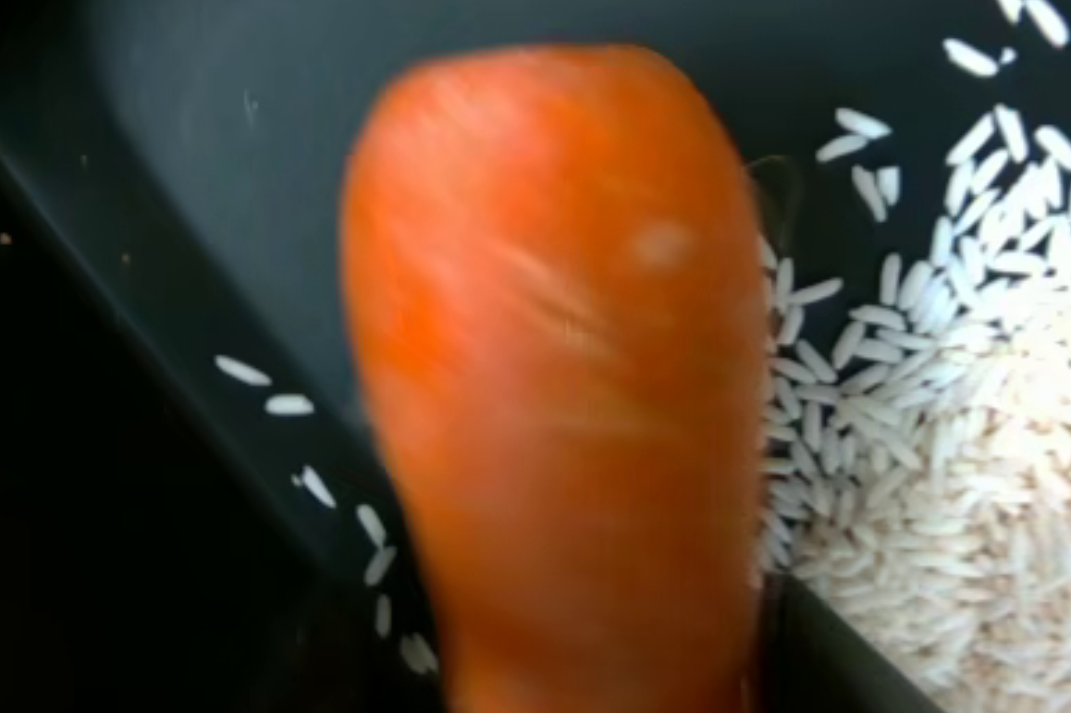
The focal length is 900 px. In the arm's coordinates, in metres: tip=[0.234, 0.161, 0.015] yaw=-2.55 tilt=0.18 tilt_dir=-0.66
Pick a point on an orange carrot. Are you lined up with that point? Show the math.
Orange carrot: pixel (547, 206)
Spot straight below the gripper: (554, 621)
Offset right in the image ≈ -0.001 m
Offset up in the image ≈ 0.045 m
Image right, in the arm's axes = (cos(yaw), sin(yaw)) = (cos(-2.55), sin(-2.55)) = (-0.830, -0.558)
Image up, in the arm's axes = (-sin(yaw), cos(yaw)) = (0.558, -0.830)
Move = offset right × image right + offset up × image up = -0.001 × (-0.830, -0.558) + 0.045 × (0.558, -0.830) = (0.026, -0.037) m
Goal = tip + move = (0.234, 0.161) + (0.026, -0.037) = (0.260, 0.124) m
Length of the move = √(0.026² + (-0.037)²) = 0.045 m
Lined up (within 0.02 m)? 0.045 ≥ 0.02, so no
